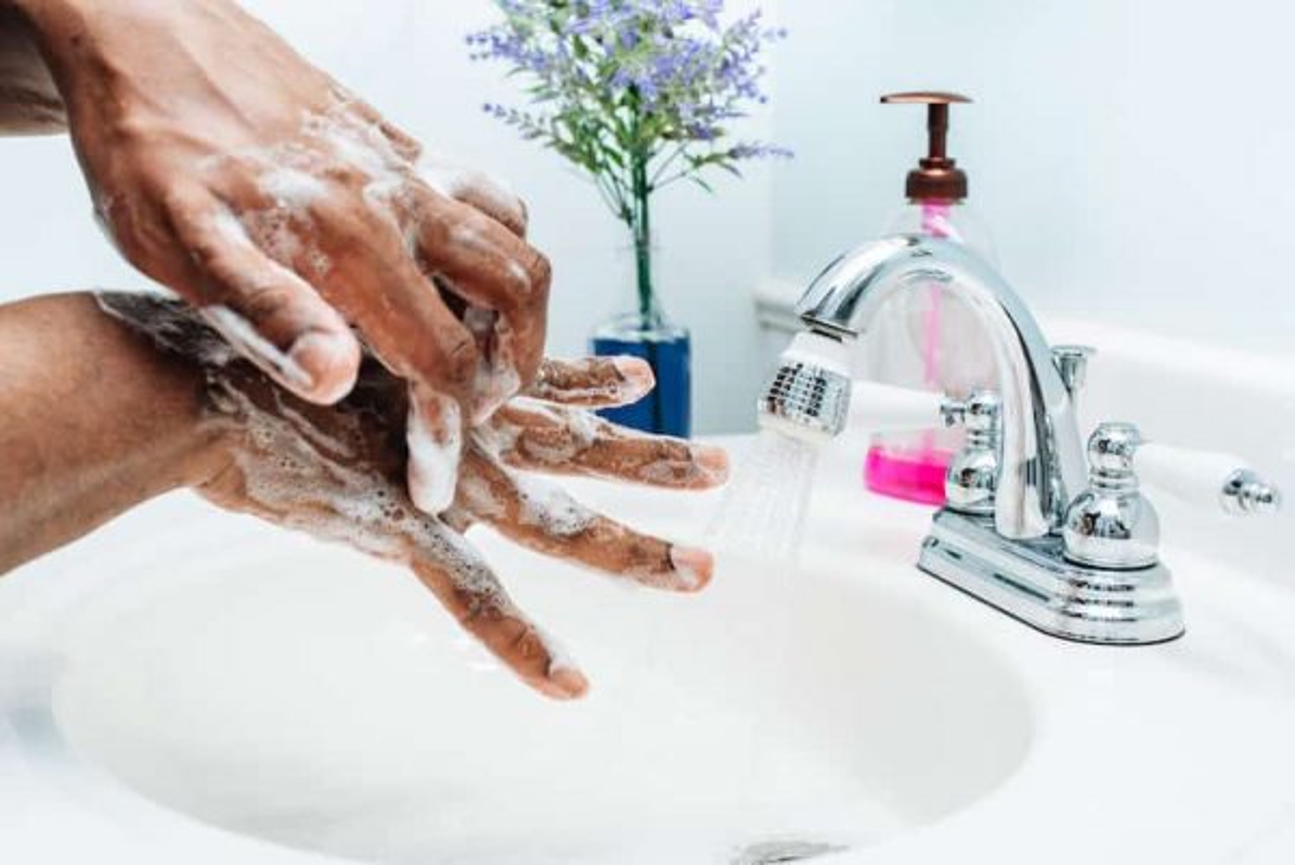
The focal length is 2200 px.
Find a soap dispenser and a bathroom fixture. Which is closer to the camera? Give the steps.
Soap dispenser: at (929, 318), depth ~ 105.6 cm
Bathroom fixture: at (1019, 456), depth ~ 87.9 cm
Depths: 87.9 < 105.6
Closer: bathroom fixture
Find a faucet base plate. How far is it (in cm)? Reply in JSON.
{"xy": [1052, 585], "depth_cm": 87.1}
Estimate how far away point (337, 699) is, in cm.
99.9
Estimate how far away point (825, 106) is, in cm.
132.8
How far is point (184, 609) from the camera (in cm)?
97.0
